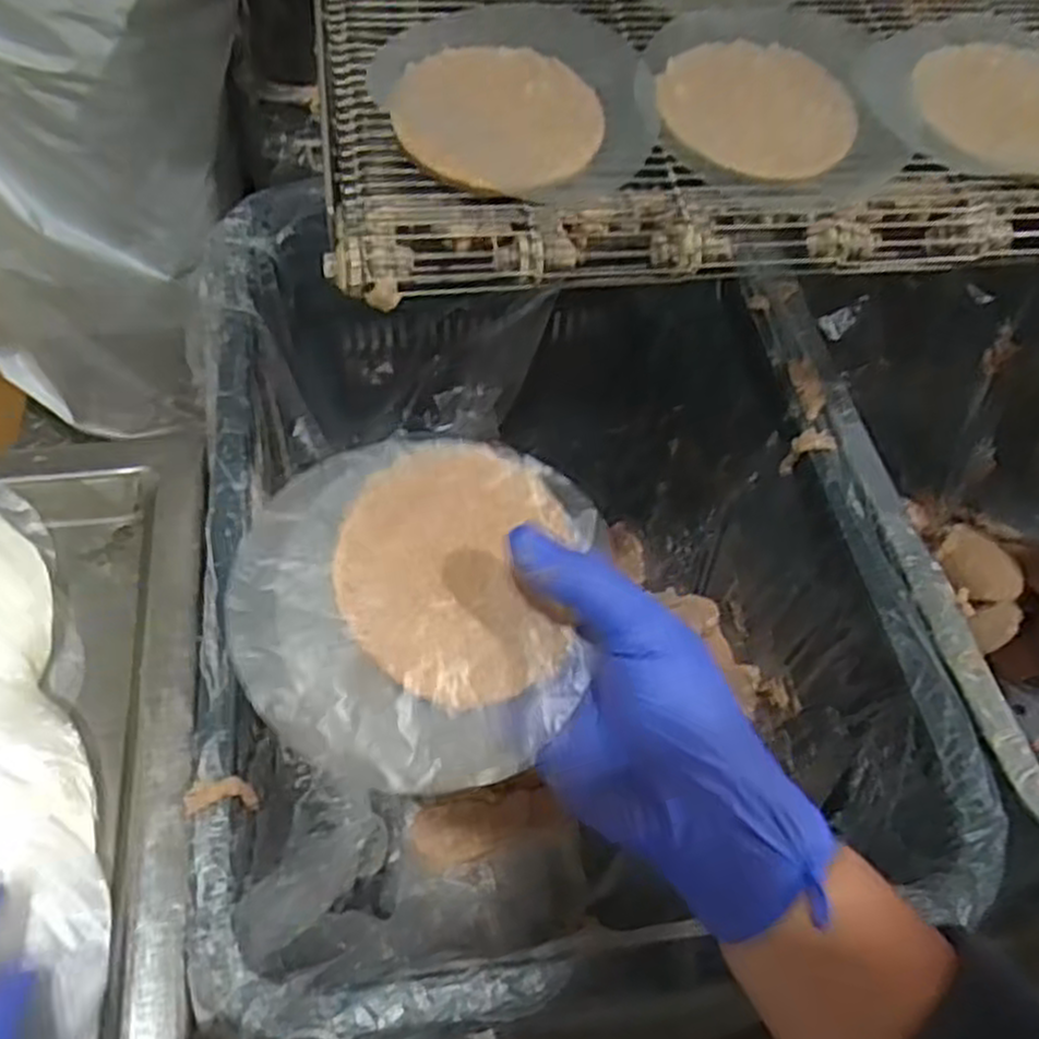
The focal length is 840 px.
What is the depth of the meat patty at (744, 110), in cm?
37.1
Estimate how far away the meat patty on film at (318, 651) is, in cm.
30.2
